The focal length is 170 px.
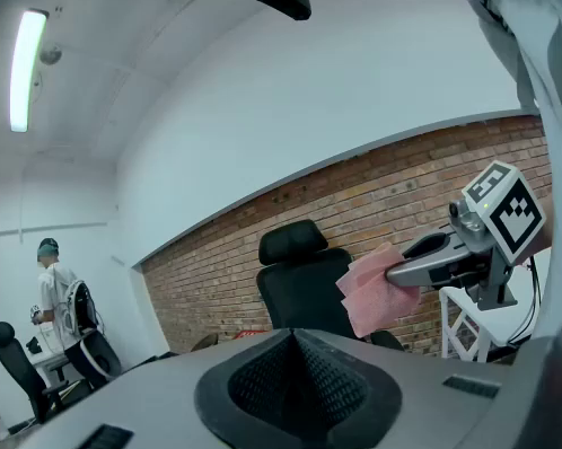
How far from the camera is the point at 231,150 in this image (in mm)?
1090

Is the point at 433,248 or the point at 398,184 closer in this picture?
the point at 433,248

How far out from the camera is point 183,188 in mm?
1331

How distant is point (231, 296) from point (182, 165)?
3.973ft

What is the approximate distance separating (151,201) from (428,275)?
2154 mm

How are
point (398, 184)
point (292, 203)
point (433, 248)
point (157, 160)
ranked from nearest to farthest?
1. point (433, 248)
2. point (398, 184)
3. point (292, 203)
4. point (157, 160)

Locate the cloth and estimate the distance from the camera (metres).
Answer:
(368, 288), 0.180 metres

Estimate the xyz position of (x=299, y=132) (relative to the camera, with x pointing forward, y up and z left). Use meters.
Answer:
(0.892, 0.512, -0.100)

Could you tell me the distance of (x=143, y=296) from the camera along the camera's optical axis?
213.4 cm

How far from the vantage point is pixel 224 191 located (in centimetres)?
112.3

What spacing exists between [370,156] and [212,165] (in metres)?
1.03

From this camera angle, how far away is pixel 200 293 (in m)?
1.52

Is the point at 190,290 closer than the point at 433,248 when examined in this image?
No

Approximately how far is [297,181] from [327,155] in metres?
0.27

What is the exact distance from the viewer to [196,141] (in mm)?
1253

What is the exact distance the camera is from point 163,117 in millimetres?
1535

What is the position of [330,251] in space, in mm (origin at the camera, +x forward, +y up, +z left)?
(936, -149, -281)

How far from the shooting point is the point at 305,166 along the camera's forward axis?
0.89 m
